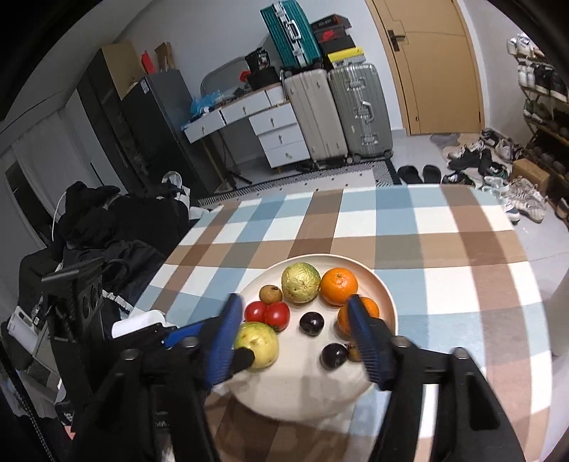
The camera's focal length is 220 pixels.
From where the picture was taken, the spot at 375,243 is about 32 centimetres away.
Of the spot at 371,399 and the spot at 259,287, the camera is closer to the spot at 371,399.
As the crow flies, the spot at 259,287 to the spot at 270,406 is 17 centimetres.
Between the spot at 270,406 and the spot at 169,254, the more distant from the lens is the spot at 169,254.
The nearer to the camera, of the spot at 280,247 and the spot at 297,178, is the spot at 280,247.
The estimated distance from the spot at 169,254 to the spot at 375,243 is 69 centimetres.
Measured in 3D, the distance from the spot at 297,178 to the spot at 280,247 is 147 centimetres.
